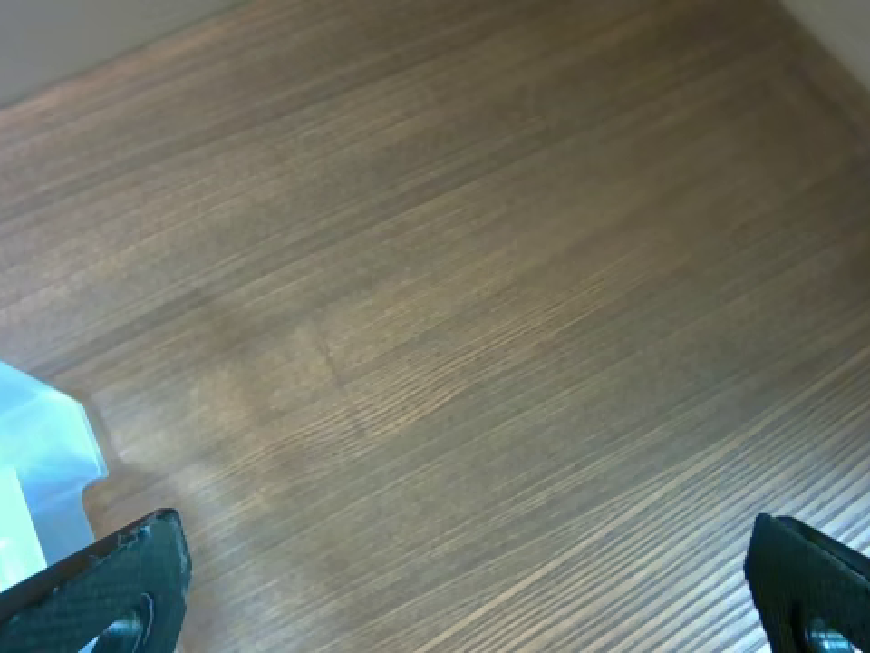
Could you work out how far sideways the hand has to go to line up with the container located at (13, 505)? Reply in plain English. Best guess: 20.3cm to the left.
Along the line the hand is pointing, how far ahead of the fingertips does the container lie? Reply in plain English. The container: 12.2cm.
